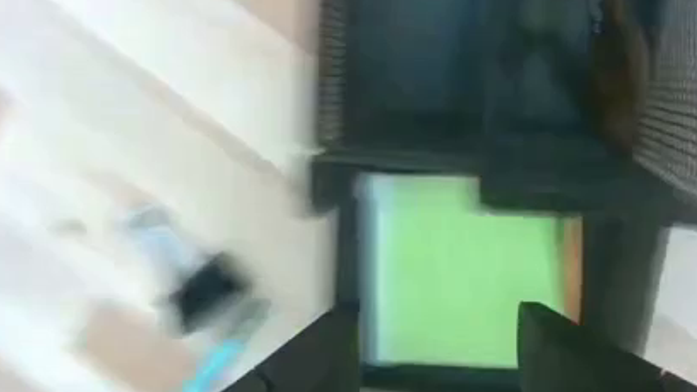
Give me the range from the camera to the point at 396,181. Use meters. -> 0.204 meters
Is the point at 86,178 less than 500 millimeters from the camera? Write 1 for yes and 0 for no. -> 1
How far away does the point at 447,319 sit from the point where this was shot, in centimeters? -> 21.2 centimeters
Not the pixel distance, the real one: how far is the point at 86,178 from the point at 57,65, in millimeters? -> 46 millimeters
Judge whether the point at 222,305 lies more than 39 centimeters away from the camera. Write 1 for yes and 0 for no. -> 0
